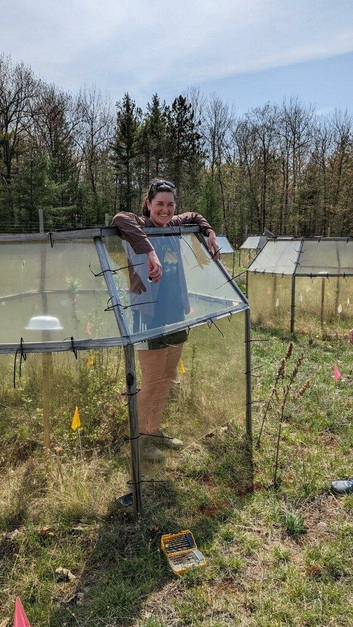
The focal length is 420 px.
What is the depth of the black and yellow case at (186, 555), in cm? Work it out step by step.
Opposite edges: (166, 534), (183, 572)
Actual span ≈ 25.7 cm
Span in the image = √((183 − 166)² + (572 − 534)²) = 42 px
Distance = focal length × actual span ÷ span in the image = 420 × 25.7 ÷ 42 = 257.0 cm
